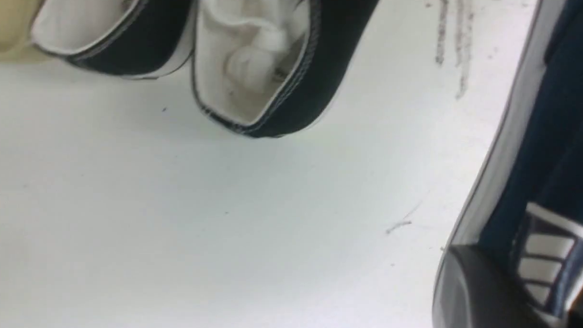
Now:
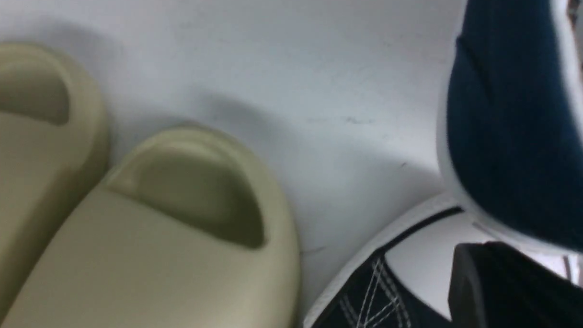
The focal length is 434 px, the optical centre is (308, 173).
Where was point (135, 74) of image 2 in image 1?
out of view
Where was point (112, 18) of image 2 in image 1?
out of view
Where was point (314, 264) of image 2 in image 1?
out of view
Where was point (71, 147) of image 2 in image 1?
out of view
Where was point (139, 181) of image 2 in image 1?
out of view
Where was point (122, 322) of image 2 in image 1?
out of view
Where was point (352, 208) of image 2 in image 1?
out of view
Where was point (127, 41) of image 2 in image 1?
out of view
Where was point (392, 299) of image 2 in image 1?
out of view
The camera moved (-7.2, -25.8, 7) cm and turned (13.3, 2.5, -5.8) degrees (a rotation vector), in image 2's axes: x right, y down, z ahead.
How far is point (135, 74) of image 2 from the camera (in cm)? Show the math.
In image 1: out of view, so can't triangulate
Depth ≈ 23.2 cm
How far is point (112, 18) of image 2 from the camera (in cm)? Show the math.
In image 1: out of view, so can't triangulate
Depth ≈ 23.6 cm
